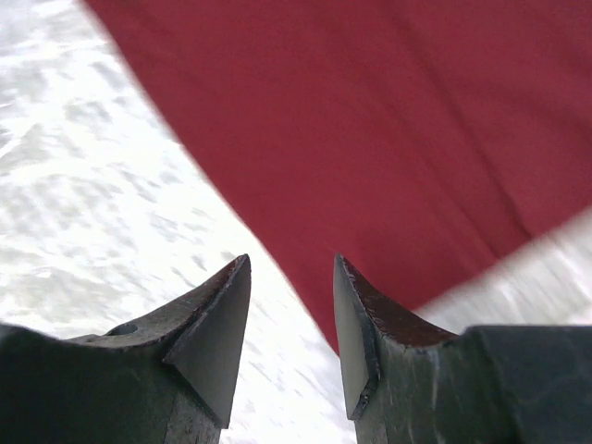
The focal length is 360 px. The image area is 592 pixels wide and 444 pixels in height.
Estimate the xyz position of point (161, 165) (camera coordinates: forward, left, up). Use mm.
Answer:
(254, 99, 39)

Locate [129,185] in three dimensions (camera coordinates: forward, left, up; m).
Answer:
(0.262, 0.125, 0.025)

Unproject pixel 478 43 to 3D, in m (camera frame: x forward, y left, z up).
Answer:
(0.196, -0.095, 0.096)

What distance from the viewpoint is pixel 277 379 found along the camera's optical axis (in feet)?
0.896

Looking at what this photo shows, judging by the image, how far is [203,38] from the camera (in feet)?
0.746

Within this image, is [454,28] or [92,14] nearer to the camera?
[454,28]

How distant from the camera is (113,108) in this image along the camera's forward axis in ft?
0.826

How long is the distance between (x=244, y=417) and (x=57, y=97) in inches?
10.93

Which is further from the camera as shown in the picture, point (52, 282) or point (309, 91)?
point (52, 282)

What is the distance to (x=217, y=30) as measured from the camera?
224 millimetres

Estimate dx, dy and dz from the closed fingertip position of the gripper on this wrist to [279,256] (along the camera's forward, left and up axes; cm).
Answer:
(10.0, 1.1, -0.6)

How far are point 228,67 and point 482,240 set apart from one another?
7.47 inches

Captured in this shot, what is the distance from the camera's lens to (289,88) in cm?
22.2

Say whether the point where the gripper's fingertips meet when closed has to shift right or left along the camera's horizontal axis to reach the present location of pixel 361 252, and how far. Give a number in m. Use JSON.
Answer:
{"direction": "right", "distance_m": 0.043}

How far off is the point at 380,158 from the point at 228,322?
0.485 ft

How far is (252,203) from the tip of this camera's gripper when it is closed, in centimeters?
10.3

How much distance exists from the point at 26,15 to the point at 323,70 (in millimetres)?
212

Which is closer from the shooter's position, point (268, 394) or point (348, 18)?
point (348, 18)

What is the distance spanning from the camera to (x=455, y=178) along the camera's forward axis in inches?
8.50

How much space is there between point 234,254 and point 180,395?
0.190 metres

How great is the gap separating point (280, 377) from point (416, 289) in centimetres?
12.2

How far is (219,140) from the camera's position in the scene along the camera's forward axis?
0.238m

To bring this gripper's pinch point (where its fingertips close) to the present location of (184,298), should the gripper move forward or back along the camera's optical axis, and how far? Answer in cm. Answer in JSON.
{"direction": "back", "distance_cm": 4.9}

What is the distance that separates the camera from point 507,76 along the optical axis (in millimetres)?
196

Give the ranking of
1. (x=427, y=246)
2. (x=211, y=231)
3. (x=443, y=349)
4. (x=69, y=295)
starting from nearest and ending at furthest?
1. (x=443, y=349)
2. (x=427, y=246)
3. (x=211, y=231)
4. (x=69, y=295)

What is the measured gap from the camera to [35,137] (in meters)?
0.268

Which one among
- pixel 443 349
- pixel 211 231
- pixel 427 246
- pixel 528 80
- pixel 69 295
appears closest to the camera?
pixel 443 349
